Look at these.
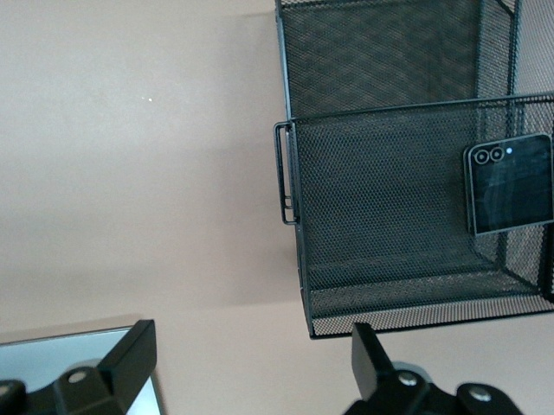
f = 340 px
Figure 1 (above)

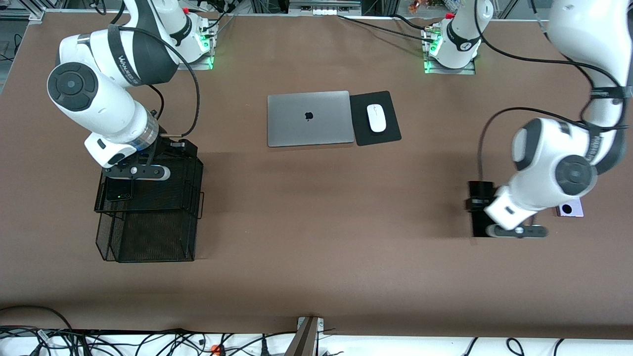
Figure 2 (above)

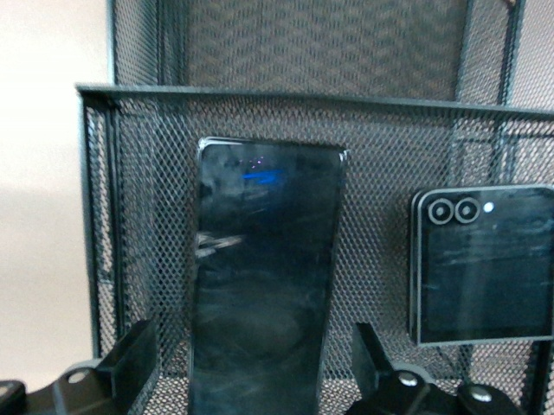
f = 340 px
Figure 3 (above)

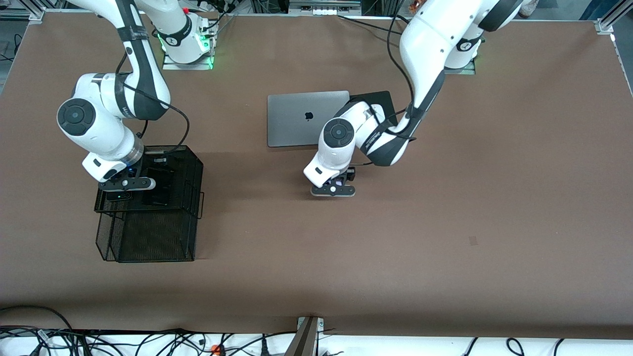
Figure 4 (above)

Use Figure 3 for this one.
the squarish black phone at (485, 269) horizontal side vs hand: right
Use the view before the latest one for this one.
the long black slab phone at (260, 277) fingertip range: 2.6 centimeters
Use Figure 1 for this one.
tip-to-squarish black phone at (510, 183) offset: 21.5 centimeters to the right, 6.7 centimeters up, 13.5 centimeters forward
